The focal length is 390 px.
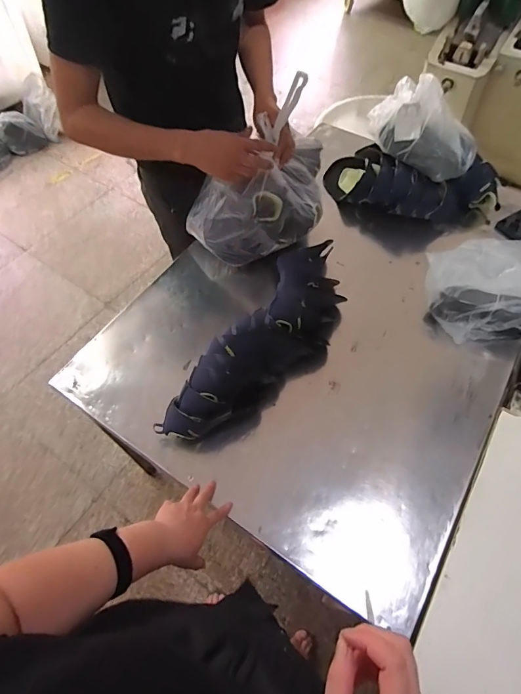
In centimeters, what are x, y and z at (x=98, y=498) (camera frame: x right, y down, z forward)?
(-57.5, 53.8, 139.5)

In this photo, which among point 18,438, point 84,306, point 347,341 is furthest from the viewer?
point 84,306

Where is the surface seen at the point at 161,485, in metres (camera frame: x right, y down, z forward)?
(-0.358, 0.500, 1.414)

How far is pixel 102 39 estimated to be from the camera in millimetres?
692

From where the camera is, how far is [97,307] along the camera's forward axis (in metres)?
1.832

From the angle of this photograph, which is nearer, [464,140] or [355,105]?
[464,140]

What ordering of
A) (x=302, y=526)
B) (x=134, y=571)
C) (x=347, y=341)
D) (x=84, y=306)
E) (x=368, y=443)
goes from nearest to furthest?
(x=134, y=571)
(x=302, y=526)
(x=368, y=443)
(x=347, y=341)
(x=84, y=306)

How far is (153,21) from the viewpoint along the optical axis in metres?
0.670

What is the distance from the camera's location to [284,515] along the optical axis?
684mm

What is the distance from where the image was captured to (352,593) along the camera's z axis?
2.012 ft

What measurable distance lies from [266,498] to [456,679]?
1.220 ft

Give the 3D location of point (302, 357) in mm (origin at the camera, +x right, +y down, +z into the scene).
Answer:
(86, 22, 808)

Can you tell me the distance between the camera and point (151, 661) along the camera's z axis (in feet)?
1.167

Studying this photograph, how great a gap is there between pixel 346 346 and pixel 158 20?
2.265 feet

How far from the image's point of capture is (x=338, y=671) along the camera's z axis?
31.7 centimetres

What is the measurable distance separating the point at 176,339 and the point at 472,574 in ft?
2.312

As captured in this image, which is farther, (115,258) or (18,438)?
(115,258)

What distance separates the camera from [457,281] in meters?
0.946

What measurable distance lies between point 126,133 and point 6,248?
1603 millimetres

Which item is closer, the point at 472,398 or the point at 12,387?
the point at 472,398

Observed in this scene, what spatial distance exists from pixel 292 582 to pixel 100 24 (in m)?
1.482

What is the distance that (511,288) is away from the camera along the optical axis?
86.0 centimetres

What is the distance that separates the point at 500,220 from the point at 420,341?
0.514 metres
